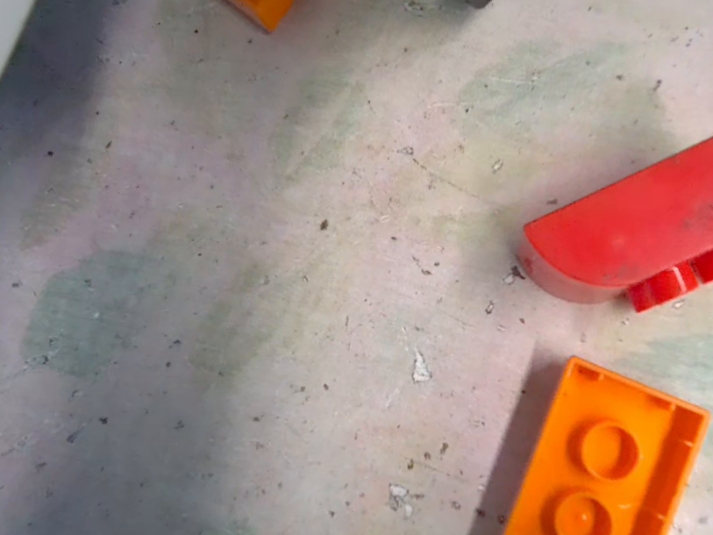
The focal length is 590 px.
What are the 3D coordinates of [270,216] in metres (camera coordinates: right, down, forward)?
(-0.023, -0.012, 0.163)

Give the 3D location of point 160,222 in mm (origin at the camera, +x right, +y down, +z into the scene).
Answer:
(-54, -11, 170)

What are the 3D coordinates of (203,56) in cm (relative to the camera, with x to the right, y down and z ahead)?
(-4.2, -5.5, 17.4)

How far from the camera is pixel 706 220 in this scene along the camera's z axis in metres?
0.11

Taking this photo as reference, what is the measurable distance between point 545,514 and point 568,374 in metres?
0.03

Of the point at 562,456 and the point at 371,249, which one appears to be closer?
the point at 562,456

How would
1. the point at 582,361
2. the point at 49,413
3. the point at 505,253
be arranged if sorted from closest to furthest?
1. the point at 582,361
2. the point at 505,253
3. the point at 49,413

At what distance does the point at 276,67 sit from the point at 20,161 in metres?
0.08

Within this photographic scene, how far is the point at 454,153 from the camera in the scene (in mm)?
153

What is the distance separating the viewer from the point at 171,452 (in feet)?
0.53

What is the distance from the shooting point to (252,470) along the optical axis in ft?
0.51

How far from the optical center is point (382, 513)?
0.15 meters

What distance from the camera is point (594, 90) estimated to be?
0.15m

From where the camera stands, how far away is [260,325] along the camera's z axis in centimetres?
15.9

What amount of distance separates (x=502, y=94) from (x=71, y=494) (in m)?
0.15

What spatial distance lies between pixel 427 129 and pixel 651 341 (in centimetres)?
7.5

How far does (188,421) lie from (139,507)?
0.03 meters

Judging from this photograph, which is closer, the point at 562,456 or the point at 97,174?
the point at 562,456

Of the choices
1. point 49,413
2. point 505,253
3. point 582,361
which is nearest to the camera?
point 582,361

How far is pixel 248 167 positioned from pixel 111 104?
1.81 inches

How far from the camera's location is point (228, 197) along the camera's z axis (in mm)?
166

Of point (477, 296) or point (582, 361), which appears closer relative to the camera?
point (582, 361)

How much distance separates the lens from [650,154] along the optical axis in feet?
0.46
